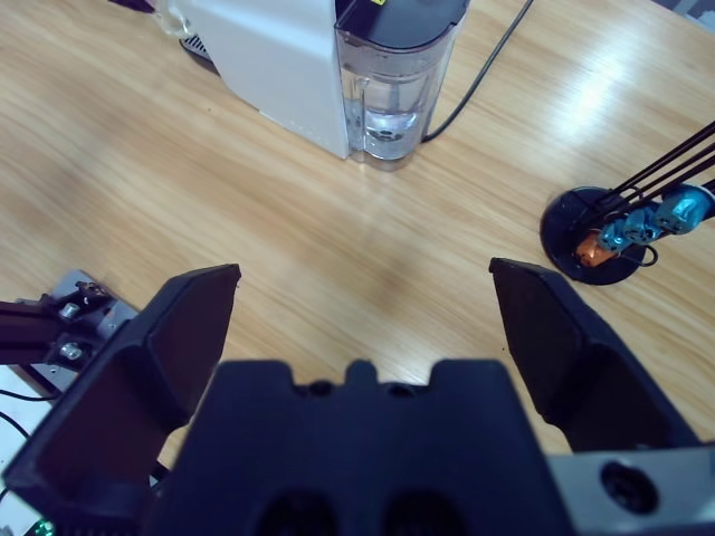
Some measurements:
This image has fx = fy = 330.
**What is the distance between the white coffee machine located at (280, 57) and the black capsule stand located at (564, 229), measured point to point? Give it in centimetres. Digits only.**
32.5

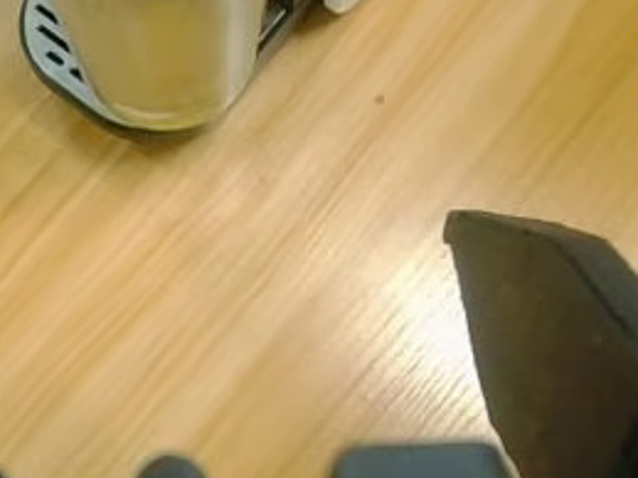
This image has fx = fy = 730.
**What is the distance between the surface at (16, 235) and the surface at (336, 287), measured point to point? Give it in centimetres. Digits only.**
12.2

